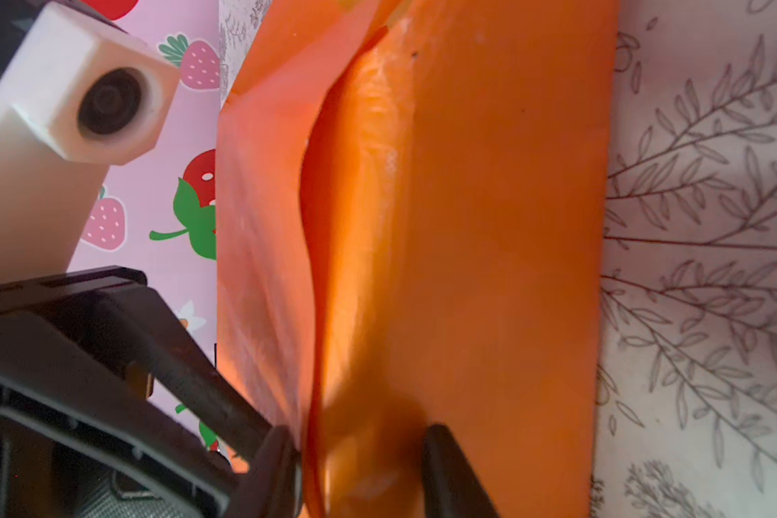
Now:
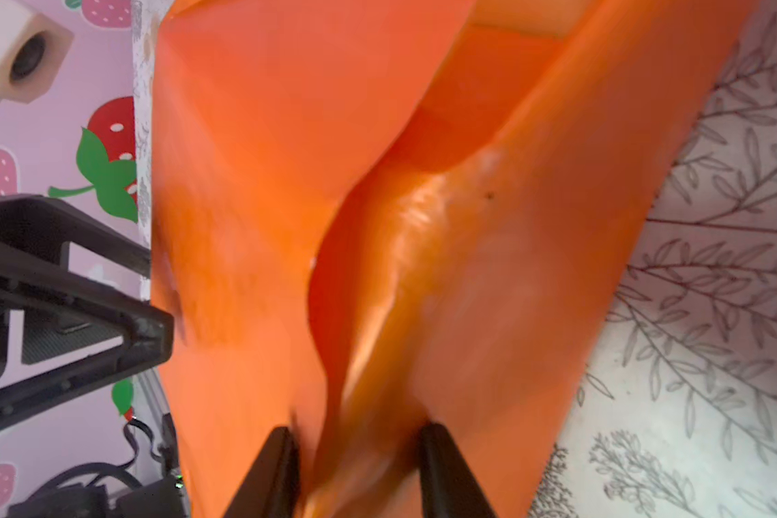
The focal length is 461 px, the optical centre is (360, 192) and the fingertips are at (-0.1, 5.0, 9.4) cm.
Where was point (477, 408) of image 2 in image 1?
[482, 419]
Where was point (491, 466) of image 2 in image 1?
[512, 486]
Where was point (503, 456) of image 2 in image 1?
[523, 474]
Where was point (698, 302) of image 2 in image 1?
[715, 324]
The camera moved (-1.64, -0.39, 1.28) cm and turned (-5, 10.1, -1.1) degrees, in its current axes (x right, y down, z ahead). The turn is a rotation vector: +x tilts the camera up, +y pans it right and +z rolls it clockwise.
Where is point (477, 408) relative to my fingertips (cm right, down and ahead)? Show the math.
Match in image 1: (482, 419)
Lens distortion: small
Corrected for the turn = (482, 419) rotated by (5, -10.1, 1.1) degrees = (391, 367)
Parallax in x = 391 - 477 = -86 px
Pixels from centre = 391 - 360 = 31 px
Depth = (focal length × move right - pixels from centre × move ahead) / parallax = (461 × (-1.64) - 31 × 1.28) / (-86) = (-756.04 - 39.68) / (-86) = -795.72 / (-86) = 9.3 cm
Right of the camera ≈ 2.4 cm
Down from the camera ≈ 4.1 cm
From the fingertips = (right, down, depth) - fingertips = (2.4, 4.1, 9.3) - (-0.1, 5.0, 9.4) = (2.5, -0.9, -0.1) cm
Between the fingers? maybe
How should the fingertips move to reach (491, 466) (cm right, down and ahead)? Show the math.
Match in image 1: (512, 486)
Lens distortion: small
Corrected for the turn = (512, 486) rotated by (5, -10.1, 1.1) degrees = (416, 424)
Parallax in x = 416 - 491 = -75 px
Pixels from centre = 416 - 360 = 56 px
Depth = (focal length × move right - pixels from centre × move ahead) / parallax = (461 × (-1.64) - 56 × 1.28) / (-75) = (-756.04 - 71.68) / (-75) = -827.72 / (-75) = 11.0 cm
Right of the camera ≈ 3.1 cm
Down from the camera ≈ 6.1 cm
From the fingertips = (right, down, depth) - fingertips = (3.1, 6.1, 11.0) - (-0.1, 5.0, 9.4) = (3.2, 1.1, 1.6) cm
Between the fingers? maybe
